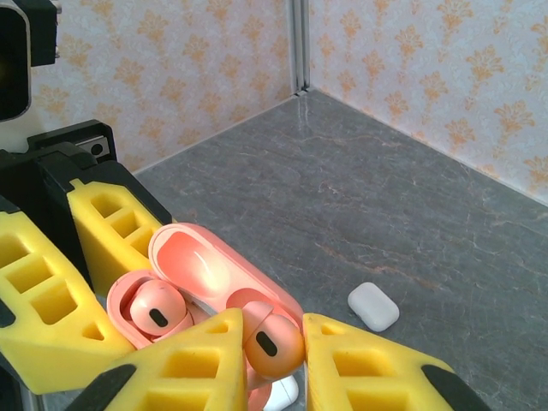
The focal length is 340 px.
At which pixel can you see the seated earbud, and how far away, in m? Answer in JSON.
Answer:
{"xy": [157, 312], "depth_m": 0.097}

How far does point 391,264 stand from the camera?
0.468 m

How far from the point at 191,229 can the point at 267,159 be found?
559 millimetres

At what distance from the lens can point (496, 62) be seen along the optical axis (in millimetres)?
501

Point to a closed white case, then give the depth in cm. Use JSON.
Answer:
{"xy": [373, 306], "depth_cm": 40.6}

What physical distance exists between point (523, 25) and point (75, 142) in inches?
22.29

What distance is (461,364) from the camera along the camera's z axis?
0.370m

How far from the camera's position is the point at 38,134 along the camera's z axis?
0.476 ft

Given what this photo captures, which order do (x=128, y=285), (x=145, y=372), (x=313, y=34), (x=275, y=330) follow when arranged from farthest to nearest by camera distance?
(x=313, y=34)
(x=128, y=285)
(x=275, y=330)
(x=145, y=372)

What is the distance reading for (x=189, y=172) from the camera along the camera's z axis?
2.141 ft

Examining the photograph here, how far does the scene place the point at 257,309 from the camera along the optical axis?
0.293ft

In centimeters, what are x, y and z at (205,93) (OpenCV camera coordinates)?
(-16.4, -24.6, 75.5)

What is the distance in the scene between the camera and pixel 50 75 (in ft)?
1.837

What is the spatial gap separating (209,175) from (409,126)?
0.417 m

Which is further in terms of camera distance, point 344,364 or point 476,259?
point 476,259

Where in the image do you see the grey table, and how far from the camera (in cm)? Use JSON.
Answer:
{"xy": [411, 213], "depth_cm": 52.8}

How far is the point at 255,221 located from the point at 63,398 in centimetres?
33.2

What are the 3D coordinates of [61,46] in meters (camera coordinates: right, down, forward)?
(-0.357, -0.258, 0.547)

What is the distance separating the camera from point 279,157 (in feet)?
2.160

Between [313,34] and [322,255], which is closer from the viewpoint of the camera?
[322,255]
